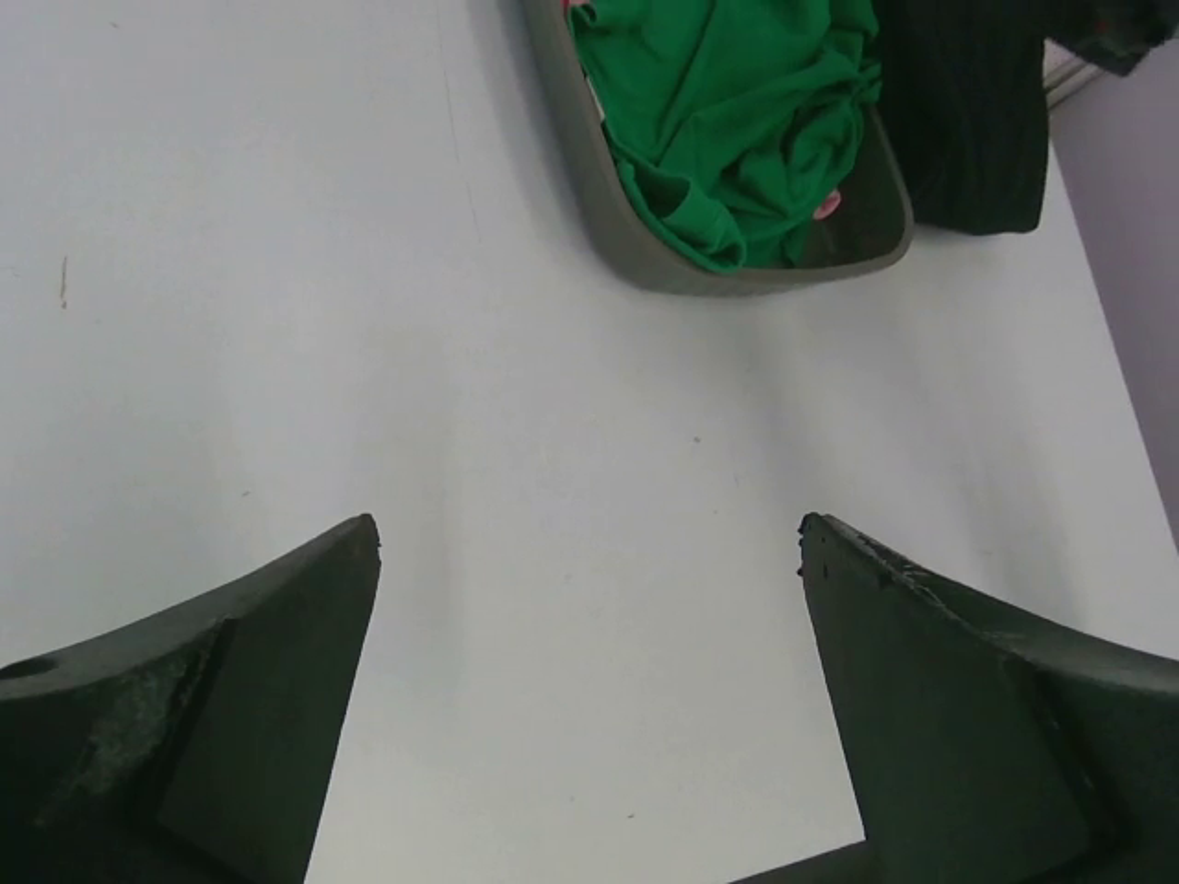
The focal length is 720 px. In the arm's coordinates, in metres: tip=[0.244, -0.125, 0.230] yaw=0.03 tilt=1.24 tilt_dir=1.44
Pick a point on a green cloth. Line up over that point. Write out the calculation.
Green cloth: at (730, 100)
Where the gripper would land: (385, 615)
Gap right in the image ≈ 0.182 m
Gap up in the image ≈ 0.330 m
Image right, in the arm's axes = (cos(yaw), sin(yaw)) = (cos(0.03), sin(0.03)) = (1.000, 0.030)
Image up, in the arm's axes = (-sin(yaw), cos(yaw)) = (-0.030, 1.000)
Move = gap right * image right + gap up * image up = 0.182 * (1.000, 0.030) + 0.330 * (-0.030, 1.000) = (0.172, 0.335) m
New position = tip + move = (0.244, -0.125) + (0.172, 0.335) = (0.416, 0.210) m
Length of the move = sqrt(0.172^2 + 0.335^2) = 0.377 m
Lined up already (within 0.02 m)? 0.377 >= 0.02, so no
